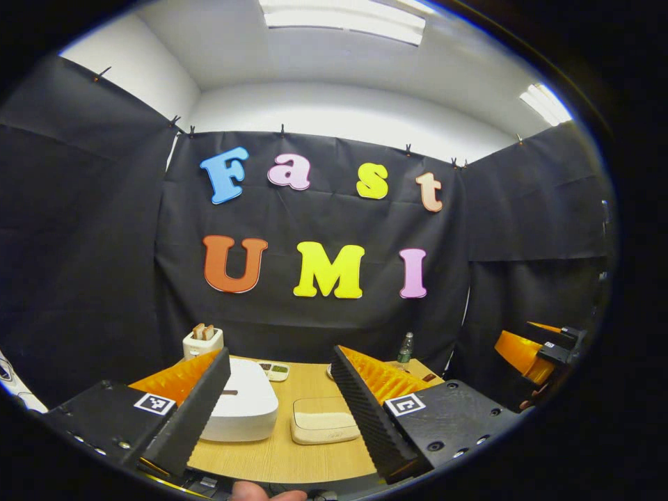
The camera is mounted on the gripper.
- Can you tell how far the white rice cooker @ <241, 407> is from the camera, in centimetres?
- 32.3 centimetres
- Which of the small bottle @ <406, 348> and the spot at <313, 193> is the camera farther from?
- the spot at <313, 193>
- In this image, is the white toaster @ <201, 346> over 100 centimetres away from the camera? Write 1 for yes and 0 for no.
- 0
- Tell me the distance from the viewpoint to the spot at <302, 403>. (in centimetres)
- 55.2 centimetres
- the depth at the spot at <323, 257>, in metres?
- 1.071 metres
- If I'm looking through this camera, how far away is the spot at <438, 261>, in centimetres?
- 111.8 centimetres
